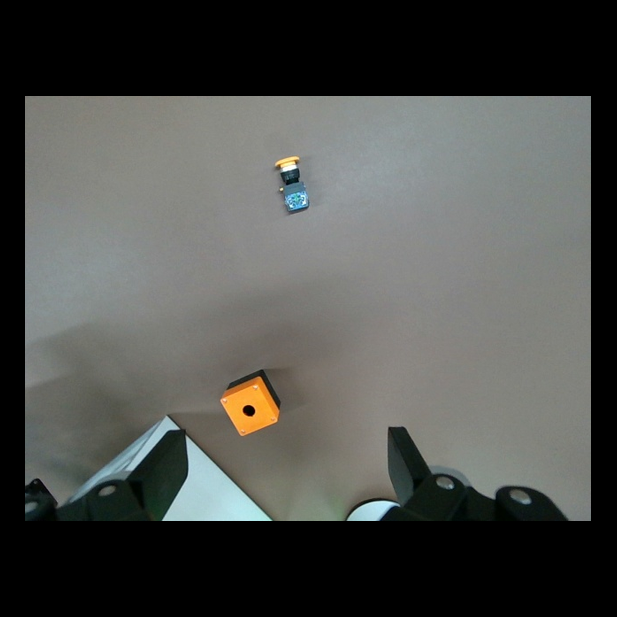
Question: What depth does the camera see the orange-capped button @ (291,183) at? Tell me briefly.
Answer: 524 millimeters.

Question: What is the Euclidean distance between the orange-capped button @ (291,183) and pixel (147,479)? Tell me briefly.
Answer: Estimated: 481 millimeters.

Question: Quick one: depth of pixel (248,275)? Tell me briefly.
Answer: It's about 581 millimeters away.

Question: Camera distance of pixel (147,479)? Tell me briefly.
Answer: About 115 millimeters.

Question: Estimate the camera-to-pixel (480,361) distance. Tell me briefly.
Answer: It's roughly 608 millimeters from the lens.

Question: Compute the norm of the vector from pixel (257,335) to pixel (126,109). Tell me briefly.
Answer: Around 412 millimeters, point to point.

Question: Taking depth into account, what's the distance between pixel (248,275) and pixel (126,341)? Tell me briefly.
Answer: I get 258 millimeters.

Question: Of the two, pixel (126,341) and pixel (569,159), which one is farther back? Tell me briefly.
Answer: Probably pixel (126,341).

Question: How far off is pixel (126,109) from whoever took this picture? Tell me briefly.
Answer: Around 524 millimeters.

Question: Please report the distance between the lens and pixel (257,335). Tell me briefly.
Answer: 607 millimeters, roughly.

